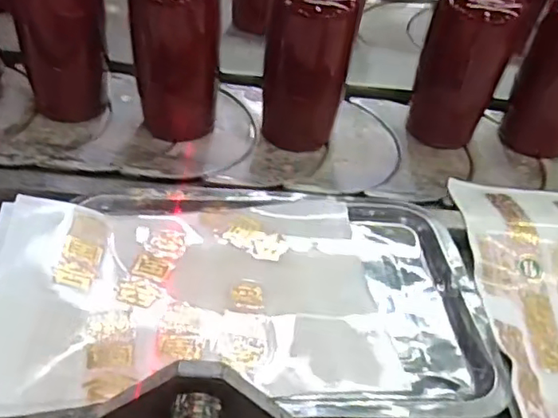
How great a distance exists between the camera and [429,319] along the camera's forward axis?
1.417 feet

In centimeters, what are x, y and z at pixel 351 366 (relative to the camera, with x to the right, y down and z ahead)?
(4.7, 10.2, 39.8)

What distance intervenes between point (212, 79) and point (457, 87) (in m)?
0.246

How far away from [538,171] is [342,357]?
0.358 meters

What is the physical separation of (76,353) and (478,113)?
0.464 metres

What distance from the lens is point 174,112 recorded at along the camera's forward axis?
1.912 ft

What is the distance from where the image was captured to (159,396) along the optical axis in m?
0.292

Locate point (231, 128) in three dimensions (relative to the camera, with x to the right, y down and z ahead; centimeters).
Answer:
(-5.1, -8.6, 63.3)

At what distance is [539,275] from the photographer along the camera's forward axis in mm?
527

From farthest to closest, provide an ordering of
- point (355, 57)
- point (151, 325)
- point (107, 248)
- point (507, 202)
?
point (355, 57), point (507, 202), point (107, 248), point (151, 325)

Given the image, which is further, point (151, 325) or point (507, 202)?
point (507, 202)

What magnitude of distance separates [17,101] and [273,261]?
1.171ft

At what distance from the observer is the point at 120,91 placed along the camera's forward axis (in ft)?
2.147

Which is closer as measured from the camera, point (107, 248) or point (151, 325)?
point (151, 325)

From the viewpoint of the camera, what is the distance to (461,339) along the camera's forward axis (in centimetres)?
41.5

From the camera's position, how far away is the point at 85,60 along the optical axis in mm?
575

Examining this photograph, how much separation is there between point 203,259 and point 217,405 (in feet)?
0.582

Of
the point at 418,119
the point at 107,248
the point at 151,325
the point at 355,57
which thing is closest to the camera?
the point at 151,325

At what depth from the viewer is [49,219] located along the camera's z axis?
447 mm

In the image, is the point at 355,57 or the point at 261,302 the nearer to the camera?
the point at 261,302

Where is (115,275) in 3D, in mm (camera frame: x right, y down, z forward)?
(-115, 46, 427)

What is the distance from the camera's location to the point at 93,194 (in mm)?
474

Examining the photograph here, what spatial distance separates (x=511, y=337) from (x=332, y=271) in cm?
15.1
